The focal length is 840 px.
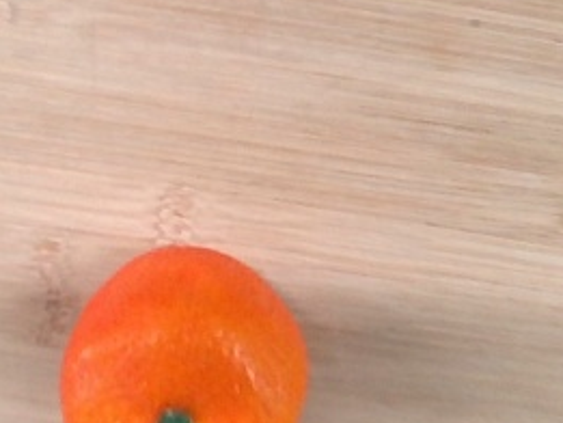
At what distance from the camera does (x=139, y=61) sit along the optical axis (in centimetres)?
24.1

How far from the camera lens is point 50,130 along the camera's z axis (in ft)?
0.792

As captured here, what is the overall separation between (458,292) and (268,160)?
0.233 ft

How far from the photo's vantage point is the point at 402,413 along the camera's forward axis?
0.268m

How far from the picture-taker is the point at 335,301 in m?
0.259

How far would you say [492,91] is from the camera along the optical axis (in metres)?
0.253

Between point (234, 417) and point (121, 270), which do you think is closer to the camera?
point (234, 417)

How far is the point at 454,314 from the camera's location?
10.38 inches

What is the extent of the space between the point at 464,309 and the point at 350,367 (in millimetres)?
39

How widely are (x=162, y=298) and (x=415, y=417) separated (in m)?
0.103

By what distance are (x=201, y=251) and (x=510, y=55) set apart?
10.5 cm

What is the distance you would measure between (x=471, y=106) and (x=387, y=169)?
1.17 inches

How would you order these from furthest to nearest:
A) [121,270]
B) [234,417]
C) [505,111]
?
1. [505,111]
2. [121,270]
3. [234,417]

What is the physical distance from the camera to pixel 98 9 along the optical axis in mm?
237

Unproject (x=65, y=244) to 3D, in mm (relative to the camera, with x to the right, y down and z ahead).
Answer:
(-66, 10, 248)

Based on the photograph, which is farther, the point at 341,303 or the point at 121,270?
the point at 341,303

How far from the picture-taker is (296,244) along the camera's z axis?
255 millimetres

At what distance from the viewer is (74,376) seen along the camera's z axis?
20.6 cm

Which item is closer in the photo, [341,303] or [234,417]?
[234,417]

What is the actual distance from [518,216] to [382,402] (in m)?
0.070

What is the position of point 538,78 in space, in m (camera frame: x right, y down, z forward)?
(0.073, -0.038, 0.254)

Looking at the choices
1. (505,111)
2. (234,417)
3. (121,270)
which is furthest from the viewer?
(505,111)

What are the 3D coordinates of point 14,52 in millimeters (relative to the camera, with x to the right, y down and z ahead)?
(-77, -46, 237)
